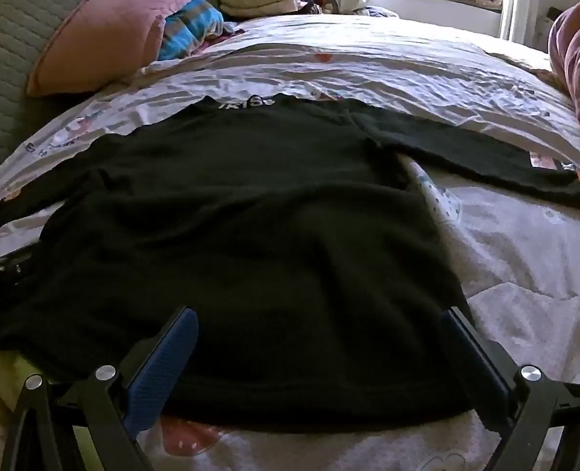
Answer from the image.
What distance separates the spot at pixel [260, 380] from the camera? (Unit: millimeters) Leave out the unit.
Answer: 158
From this vantage point, how far off is the spot at pixel [260, 31]? (Unit: millimeters) Leave out the unit.
Answer: 1048
Which one is more in the foreground, the spot at pixel [321, 135] or the spot at pixel [267, 229]?
Answer: spot at pixel [267, 229]
Guess how far the spot at pixel [312, 107] is from the lens. (Unit: millimeters) Leave out the unit.
Answer: 432
Give the depth of the spot at pixel [201, 252] relative to the camera. (Unit: millimeters) Leave out the unit.
Answer: 233
